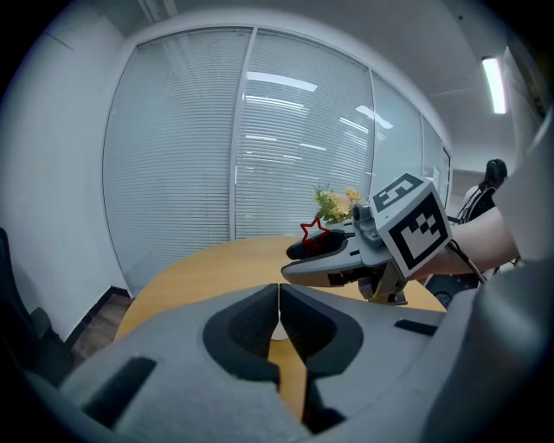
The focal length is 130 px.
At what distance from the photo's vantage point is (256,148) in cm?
72.1

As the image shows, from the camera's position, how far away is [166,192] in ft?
2.202

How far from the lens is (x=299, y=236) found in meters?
0.935

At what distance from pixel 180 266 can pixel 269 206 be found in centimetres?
59.4

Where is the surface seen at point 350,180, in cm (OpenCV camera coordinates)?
(54.8, -30.5, 89.7)

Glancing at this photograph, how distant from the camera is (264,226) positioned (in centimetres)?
86.4

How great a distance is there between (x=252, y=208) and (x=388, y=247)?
779 millimetres

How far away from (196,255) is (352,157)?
114.7 centimetres

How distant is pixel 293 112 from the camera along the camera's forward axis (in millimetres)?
692

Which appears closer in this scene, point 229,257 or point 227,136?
point 229,257

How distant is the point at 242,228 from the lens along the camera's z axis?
83.9 cm

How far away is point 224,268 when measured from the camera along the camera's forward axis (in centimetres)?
40.5

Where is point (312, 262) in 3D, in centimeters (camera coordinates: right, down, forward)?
(3.6, 4.4, 13.1)

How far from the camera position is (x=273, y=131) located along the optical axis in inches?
27.95

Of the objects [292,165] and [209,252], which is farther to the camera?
[292,165]

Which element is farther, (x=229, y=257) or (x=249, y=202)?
(x=249, y=202)

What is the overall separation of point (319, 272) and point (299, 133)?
2.872 feet

